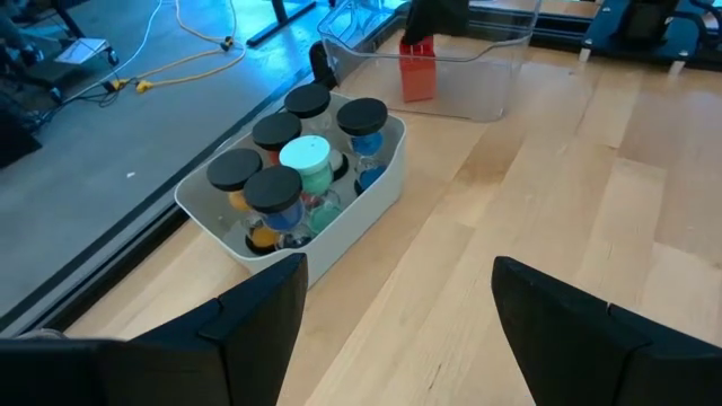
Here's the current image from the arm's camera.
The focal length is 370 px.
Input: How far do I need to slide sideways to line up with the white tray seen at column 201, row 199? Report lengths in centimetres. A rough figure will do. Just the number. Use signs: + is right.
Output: -17
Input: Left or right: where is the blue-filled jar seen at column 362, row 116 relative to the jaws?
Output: left
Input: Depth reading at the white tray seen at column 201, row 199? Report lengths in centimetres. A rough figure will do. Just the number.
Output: 35
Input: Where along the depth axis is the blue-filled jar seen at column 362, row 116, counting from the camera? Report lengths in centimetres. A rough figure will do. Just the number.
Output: 33
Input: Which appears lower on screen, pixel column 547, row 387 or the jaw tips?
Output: pixel column 547, row 387
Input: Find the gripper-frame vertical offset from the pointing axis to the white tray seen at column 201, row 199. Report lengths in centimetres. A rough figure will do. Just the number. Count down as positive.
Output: 6
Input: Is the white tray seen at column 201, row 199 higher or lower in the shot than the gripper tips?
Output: higher
